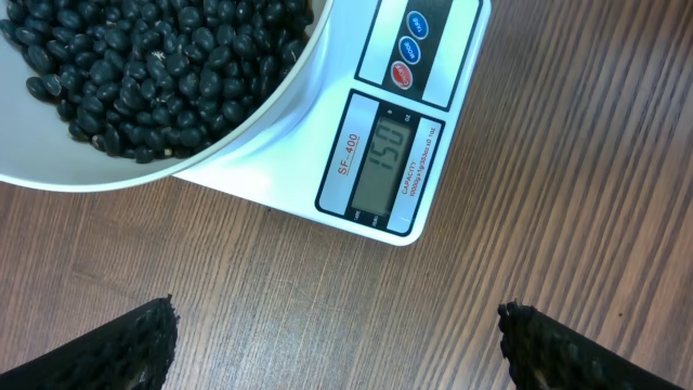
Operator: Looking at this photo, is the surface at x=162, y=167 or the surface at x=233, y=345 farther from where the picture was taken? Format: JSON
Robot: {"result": "surface at x=233, y=345"}
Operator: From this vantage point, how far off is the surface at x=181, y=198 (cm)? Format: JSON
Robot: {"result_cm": 21}
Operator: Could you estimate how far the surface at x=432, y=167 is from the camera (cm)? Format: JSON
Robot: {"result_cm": 19}
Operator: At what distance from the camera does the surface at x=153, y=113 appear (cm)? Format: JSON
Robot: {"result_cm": 16}
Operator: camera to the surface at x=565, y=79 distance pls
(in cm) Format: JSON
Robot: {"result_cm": 21}
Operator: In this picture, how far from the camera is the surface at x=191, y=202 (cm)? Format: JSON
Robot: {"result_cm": 21}
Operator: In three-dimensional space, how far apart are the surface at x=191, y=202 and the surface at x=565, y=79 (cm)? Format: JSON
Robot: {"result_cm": 24}
